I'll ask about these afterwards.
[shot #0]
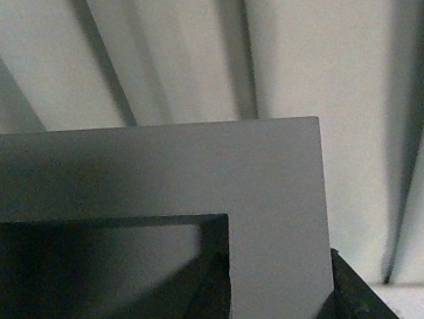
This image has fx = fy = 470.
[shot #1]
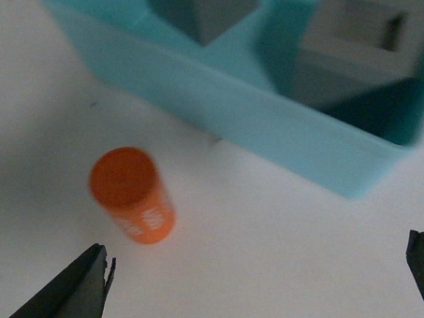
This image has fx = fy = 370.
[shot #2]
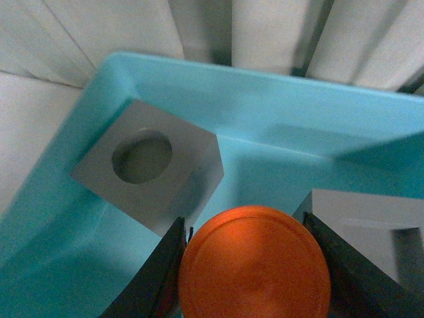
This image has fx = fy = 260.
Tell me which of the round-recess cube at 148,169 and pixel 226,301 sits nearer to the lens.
Pixel 226,301.
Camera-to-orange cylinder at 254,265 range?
0.079m.
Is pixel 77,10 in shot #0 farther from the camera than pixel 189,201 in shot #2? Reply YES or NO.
YES.
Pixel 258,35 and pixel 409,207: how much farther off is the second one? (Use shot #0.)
0.115m.
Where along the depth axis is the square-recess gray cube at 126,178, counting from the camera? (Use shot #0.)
0.095m.
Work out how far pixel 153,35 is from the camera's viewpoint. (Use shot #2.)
0.223m.
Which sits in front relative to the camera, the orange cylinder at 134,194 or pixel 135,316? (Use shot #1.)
The orange cylinder at 134,194.
